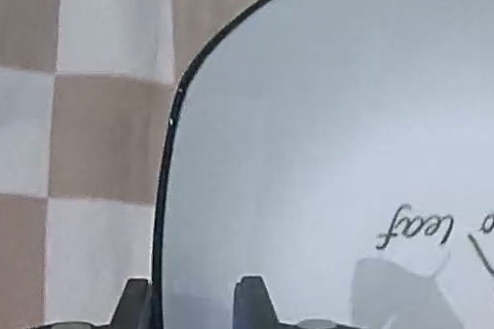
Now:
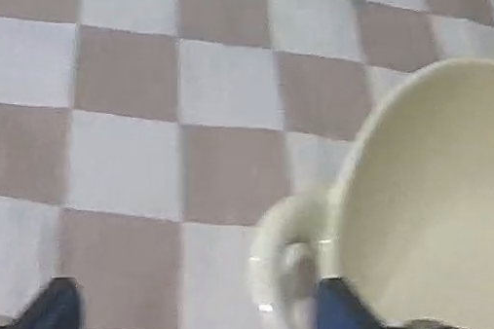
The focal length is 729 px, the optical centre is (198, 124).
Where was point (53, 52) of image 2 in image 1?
out of view
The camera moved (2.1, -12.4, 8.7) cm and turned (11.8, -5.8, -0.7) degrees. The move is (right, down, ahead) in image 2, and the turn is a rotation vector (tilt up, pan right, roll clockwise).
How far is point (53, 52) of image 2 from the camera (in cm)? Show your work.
Match in image 1: out of view, so can't triangulate
Depth by eye ≈ 26.2 cm
